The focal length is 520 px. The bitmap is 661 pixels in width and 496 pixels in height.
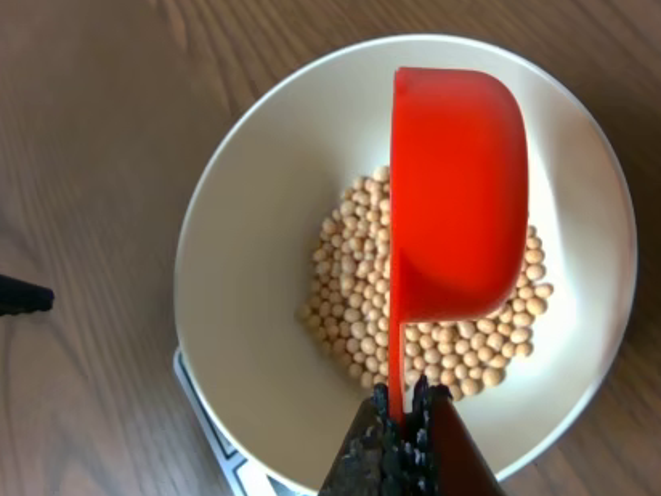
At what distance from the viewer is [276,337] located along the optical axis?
9.37 inches

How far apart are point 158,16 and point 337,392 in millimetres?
344

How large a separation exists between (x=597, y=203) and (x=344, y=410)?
130 millimetres

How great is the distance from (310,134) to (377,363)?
10.6cm

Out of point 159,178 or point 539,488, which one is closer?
point 539,488

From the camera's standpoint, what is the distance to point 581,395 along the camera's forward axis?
0.461 feet

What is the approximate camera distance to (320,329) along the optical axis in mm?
245

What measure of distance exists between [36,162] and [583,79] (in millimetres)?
410

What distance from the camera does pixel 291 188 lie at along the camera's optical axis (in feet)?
0.801

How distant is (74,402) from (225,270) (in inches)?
8.01

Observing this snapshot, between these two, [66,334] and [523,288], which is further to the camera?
[66,334]

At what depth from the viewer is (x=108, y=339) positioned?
362mm

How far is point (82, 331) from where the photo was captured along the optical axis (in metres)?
0.374

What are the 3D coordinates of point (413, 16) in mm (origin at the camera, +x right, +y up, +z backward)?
(52, 145, -323)

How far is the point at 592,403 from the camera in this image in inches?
8.88

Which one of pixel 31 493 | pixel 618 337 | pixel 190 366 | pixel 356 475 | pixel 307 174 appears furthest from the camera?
pixel 31 493

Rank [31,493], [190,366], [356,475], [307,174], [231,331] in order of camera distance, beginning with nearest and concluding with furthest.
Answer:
[356,475] → [190,366] → [231,331] → [307,174] → [31,493]

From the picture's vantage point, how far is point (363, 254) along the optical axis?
0.809 ft

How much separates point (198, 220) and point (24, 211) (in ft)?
0.925

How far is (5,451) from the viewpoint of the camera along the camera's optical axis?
0.377m

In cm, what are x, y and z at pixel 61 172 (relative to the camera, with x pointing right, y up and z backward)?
(-20.5, 5.8, -42.7)

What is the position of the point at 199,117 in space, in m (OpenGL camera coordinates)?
(-0.090, 0.091, -0.379)

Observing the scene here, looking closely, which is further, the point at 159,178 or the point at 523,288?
the point at 159,178
